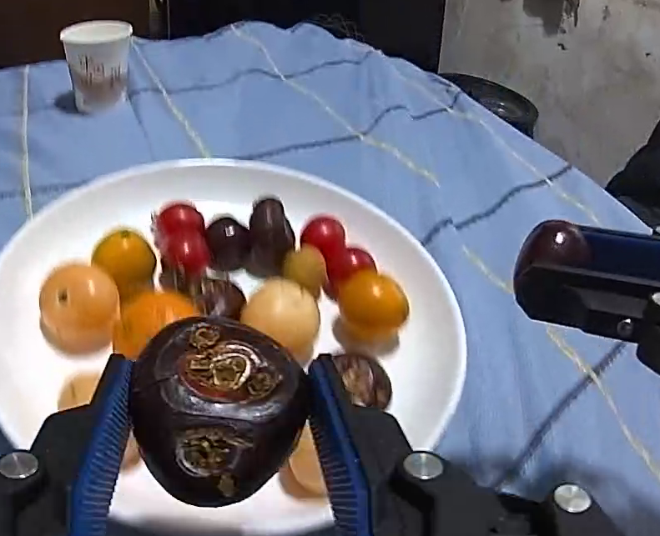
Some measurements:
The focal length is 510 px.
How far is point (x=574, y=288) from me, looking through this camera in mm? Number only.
146
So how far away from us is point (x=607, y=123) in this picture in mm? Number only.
1377
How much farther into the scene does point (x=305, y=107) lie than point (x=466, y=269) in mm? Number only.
166
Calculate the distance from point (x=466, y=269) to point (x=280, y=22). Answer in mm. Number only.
1212
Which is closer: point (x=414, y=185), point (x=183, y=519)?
point (x=183, y=519)
